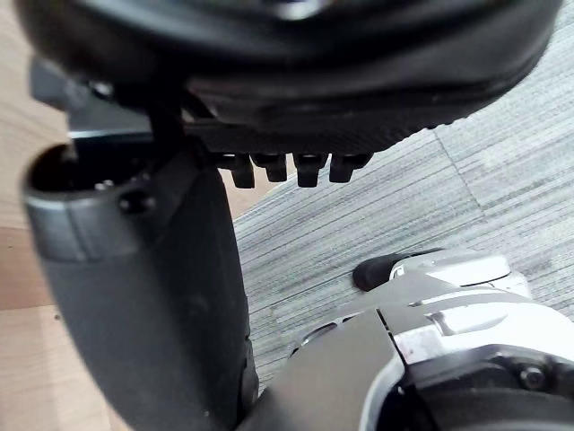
Input: For the surface at (56, 342) and the surface at (279, 411), how much farther from the camera is the first?
Output: 21.2 inches.
Input: More than 5 inches between the camera and the surface at (193, 382)? Write 1 for yes and 0 for no.
Output: 0
Input: What's the z-distance of the surface at (504, 216) from the camera?
Output: 20.1 inches.
